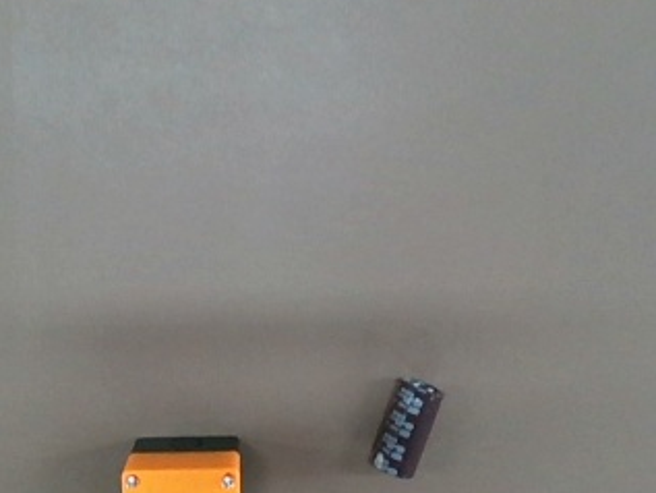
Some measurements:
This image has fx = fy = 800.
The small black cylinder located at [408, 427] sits 523 mm from the camera.
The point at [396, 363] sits 545 mm from the camera.
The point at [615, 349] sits 562 mm from the camera.
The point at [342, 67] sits 520 mm from the camera.
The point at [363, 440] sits 549 mm from the camera.
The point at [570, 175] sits 546 mm from the camera.
